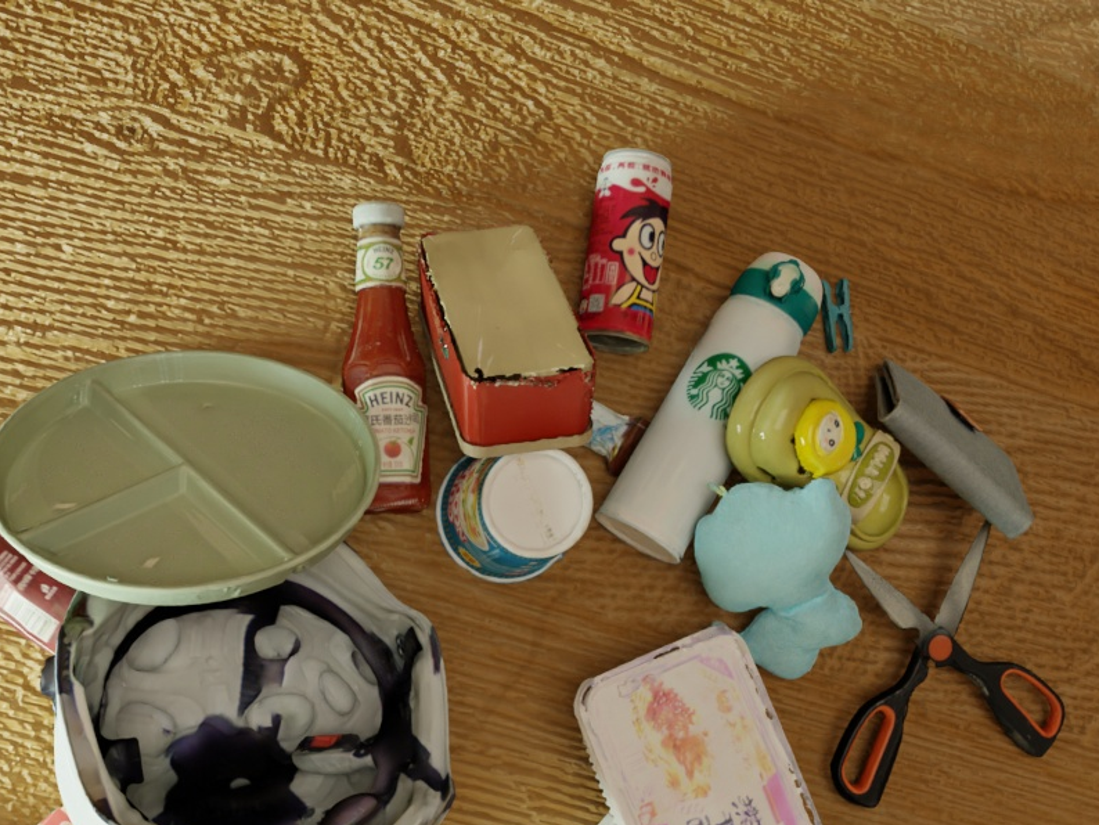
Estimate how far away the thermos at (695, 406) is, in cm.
87.6
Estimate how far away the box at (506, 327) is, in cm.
80.2
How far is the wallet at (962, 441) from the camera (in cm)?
90.3
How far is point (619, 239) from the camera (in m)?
0.86
